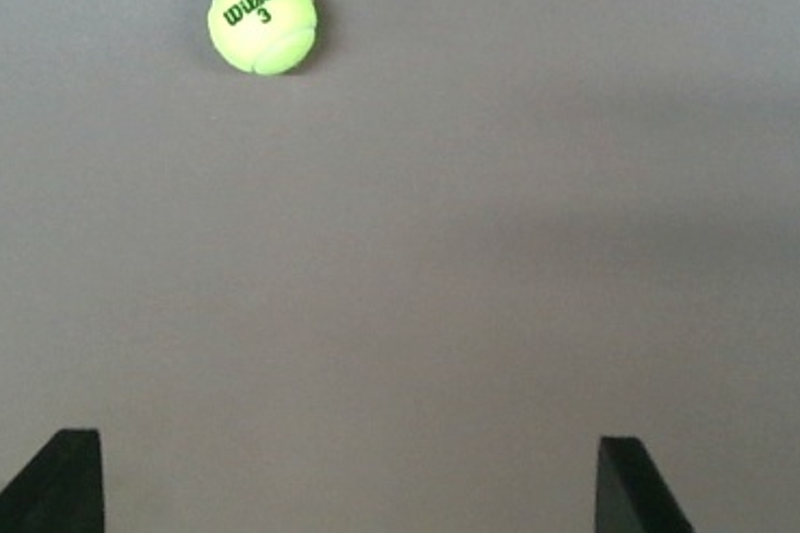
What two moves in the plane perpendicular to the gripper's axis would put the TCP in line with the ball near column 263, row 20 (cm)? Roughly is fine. 8 centimetres to the left / 12 centimetres up
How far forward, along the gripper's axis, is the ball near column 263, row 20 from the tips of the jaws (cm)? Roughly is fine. 37 centimetres
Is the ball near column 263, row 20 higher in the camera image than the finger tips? yes
